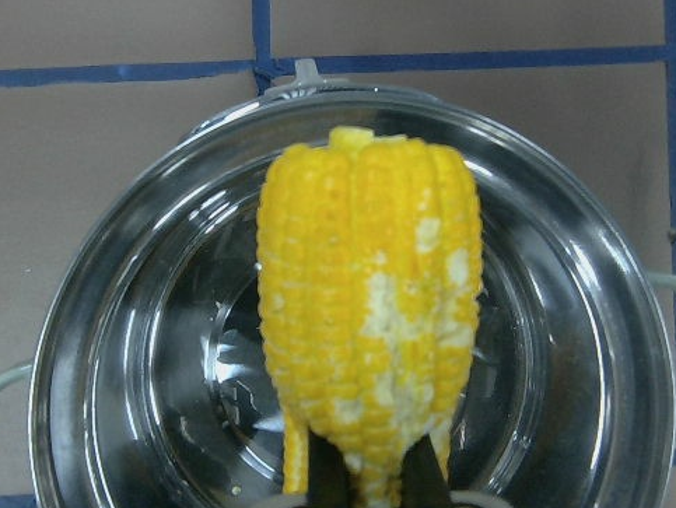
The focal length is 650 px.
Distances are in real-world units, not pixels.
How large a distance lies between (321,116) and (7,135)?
21.1 centimetres

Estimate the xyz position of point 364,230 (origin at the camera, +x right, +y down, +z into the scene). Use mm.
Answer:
(6, -5, 142)

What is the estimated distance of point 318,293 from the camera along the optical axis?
0.474ft

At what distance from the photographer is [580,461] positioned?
0.909ft

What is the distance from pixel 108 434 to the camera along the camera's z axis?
10.15 inches

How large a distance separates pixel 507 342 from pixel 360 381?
198mm

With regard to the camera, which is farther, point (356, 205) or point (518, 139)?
point (518, 139)

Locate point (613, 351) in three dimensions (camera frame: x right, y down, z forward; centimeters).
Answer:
(10.8, 3.8, 26.0)

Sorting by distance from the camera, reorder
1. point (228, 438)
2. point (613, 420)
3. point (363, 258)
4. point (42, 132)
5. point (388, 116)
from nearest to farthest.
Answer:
point (363, 258) → point (388, 116) → point (613, 420) → point (228, 438) → point (42, 132)

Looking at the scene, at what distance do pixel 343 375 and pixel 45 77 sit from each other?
29.5 cm

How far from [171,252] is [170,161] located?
2.03 inches

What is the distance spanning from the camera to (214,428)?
0.323m

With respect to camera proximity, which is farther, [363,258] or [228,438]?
[228,438]

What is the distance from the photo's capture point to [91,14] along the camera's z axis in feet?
1.165

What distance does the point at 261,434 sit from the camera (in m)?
0.330

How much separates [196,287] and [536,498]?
0.183m

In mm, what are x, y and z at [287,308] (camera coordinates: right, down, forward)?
(-12, 13, 149)

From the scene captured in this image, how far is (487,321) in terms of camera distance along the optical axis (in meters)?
0.325

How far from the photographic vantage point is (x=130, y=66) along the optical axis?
1.175ft

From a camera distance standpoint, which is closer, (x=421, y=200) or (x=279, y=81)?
(x=421, y=200)

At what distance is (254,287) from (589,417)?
0.163 meters

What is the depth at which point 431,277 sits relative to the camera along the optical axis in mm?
145

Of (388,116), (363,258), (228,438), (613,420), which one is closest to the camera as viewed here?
(363,258)
